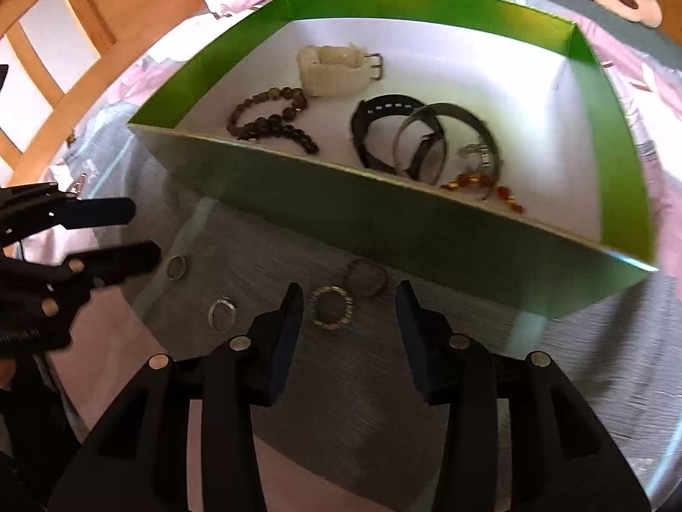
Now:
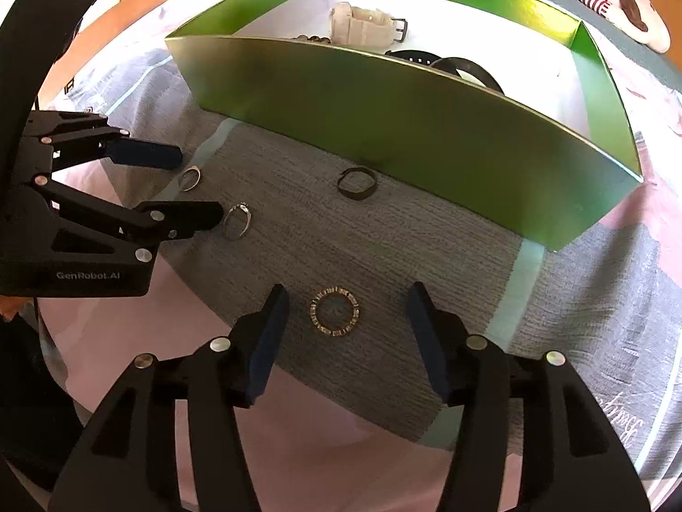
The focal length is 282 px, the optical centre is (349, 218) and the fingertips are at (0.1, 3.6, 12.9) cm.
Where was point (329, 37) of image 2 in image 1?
[300, 87]
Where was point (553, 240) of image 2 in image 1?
[554, 311]
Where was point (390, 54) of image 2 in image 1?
[363, 104]
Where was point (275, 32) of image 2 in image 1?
[247, 83]
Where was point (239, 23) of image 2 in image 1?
[209, 81]
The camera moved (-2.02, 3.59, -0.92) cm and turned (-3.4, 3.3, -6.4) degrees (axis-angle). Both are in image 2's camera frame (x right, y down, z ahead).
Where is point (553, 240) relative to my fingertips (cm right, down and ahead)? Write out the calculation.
In image 1: (554, 311)
Lens distortion: too large to triangulate
Depth by eye: about 11.6 cm
Right of the camera: about 10.5 cm
Down from the camera: about 1.1 cm
Offset = (right, down, depth) - fingertips = (10.5, 1.1, 11.6) - (0.1, 3.6, 12.9) = (10.4, -2.5, -1.3) cm
Between the fingers? no
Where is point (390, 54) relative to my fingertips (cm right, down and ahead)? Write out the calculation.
In image 1: (363, 104)
Lens distortion: too large to triangulate
Depth by eye: about 18.0 cm
Right of the camera: about 3.0 cm
Down from the camera: about -12.1 cm
Offset = (right, down, depth) - fingertips = (3.0, -12.1, 18.0) - (0.1, 3.6, 12.9) = (2.9, -15.7, 5.1) cm
Between the fingers? no
